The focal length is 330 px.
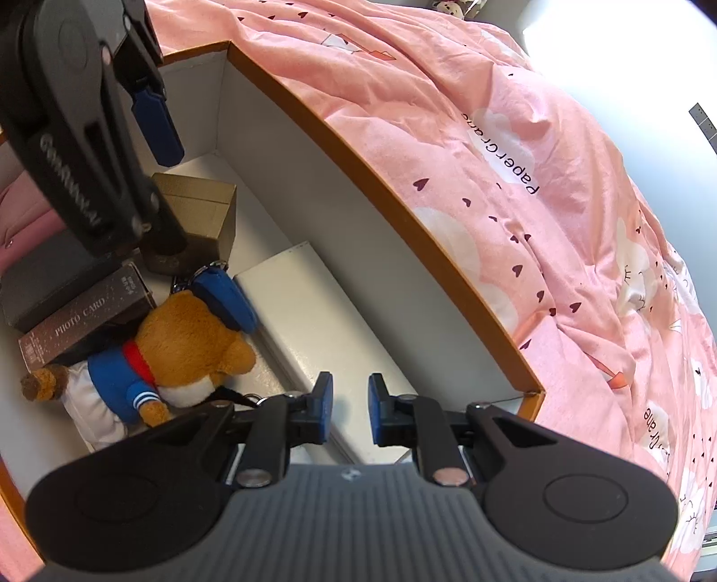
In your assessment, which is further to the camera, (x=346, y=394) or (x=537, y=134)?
(x=537, y=134)

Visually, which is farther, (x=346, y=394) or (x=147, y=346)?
(x=346, y=394)

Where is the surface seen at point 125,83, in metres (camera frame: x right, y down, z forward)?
(-0.112, -0.108, 0.111)

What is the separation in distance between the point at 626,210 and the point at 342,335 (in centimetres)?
54.1

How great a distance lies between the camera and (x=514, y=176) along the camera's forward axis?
0.44 metres

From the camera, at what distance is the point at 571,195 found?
38.9 cm

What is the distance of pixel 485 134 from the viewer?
1.516ft

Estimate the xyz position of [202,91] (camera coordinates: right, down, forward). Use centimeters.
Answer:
(-11.1, -15.6, 19.5)

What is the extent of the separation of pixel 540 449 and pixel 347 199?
0.512 feet

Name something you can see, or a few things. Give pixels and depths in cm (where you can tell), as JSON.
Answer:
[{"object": "black box", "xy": [54, 273]}, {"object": "white box", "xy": [313, 322], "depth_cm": 21.3}, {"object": "bear plush", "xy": [188, 340], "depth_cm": 15.2}]

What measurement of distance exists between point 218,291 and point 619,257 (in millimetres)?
534

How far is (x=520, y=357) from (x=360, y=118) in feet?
0.87

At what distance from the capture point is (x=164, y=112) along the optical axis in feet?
0.46

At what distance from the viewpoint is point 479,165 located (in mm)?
361

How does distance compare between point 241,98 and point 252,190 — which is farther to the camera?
point 252,190

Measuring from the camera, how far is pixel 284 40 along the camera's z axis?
11.15 inches

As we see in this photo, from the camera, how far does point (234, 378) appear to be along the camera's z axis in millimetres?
204

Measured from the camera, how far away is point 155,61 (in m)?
0.12
